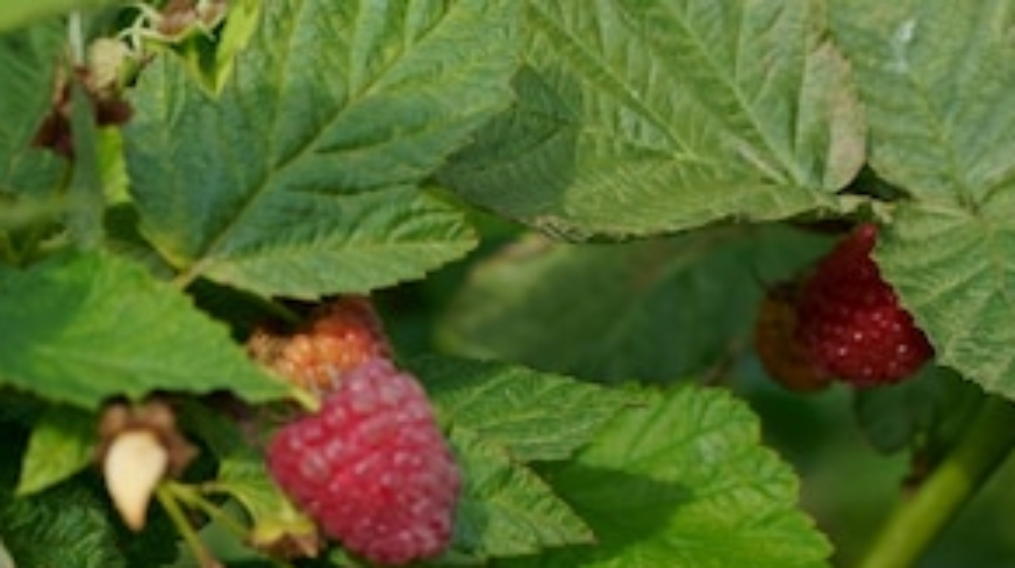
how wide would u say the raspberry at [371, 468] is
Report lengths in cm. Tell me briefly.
Just about 2.2 cm.
